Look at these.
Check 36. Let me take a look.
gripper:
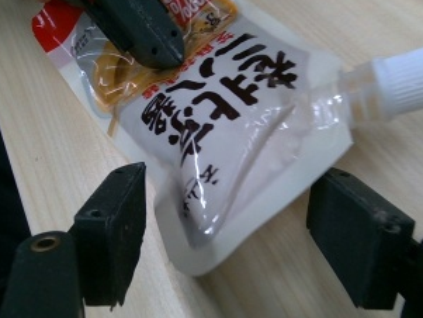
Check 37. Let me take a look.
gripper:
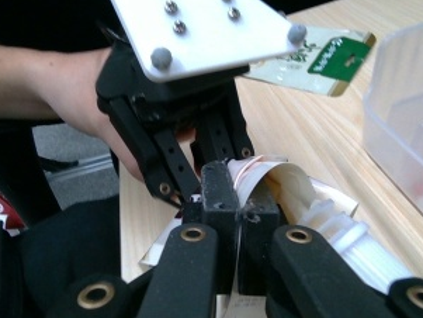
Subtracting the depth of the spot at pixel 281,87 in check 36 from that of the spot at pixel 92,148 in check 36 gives 39 mm.
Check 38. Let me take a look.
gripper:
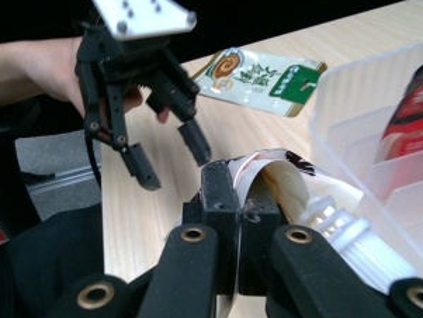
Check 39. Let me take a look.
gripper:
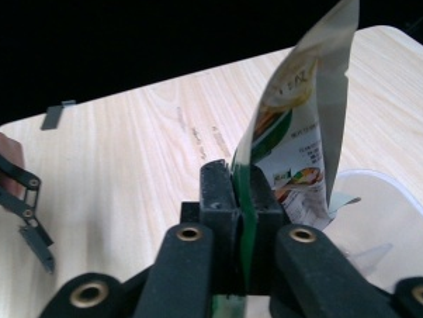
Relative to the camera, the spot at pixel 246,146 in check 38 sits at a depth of 356 mm.
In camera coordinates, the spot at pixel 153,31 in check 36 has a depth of 120 mm.
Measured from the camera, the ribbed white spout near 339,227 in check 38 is 93 mm away.
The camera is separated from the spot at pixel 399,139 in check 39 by 334 mm.
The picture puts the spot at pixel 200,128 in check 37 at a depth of 175 mm.
